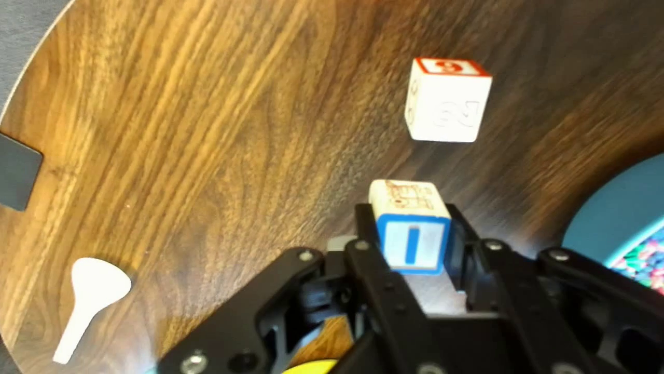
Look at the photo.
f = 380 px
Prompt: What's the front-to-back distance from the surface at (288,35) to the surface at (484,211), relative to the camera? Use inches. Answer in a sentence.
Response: The depth of the surface at (484,211) minus the depth of the surface at (288,35) comes out to 2.2 inches.

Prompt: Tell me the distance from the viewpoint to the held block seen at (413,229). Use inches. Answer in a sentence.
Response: The camera sees the held block seen at (413,229) at a depth of 5.8 inches.

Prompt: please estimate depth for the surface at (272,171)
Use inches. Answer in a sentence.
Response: In camera coordinates, the surface at (272,171) has a depth of 8.7 inches.

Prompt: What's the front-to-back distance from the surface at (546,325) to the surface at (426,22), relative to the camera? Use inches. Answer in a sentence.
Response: Taking the surface at (546,325) as the reference, the surface at (426,22) is farther away by 3.8 inches.

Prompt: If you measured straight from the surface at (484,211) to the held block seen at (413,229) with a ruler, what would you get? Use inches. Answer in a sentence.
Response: The distance of the surface at (484,211) from the held block seen at (413,229) is about 4.3 inches.

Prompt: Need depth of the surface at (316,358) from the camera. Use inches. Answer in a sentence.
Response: In this image, the depth of the surface at (316,358) is roughly 12.2 inches.

